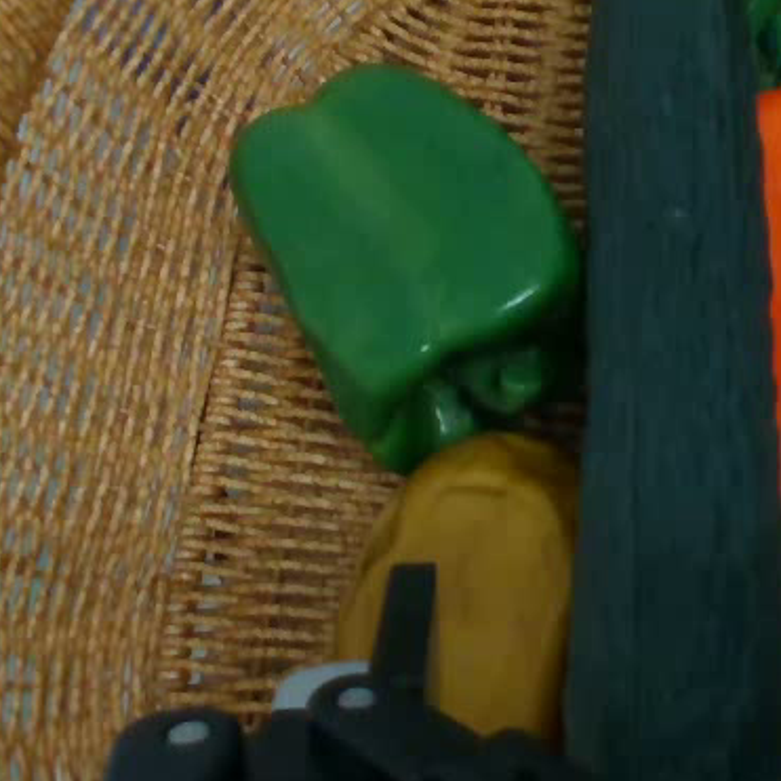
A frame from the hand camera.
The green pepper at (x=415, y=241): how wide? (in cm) 6 centimetres
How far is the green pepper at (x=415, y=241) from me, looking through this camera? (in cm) Depth: 25 centimetres.
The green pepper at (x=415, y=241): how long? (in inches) It's 3 inches long.
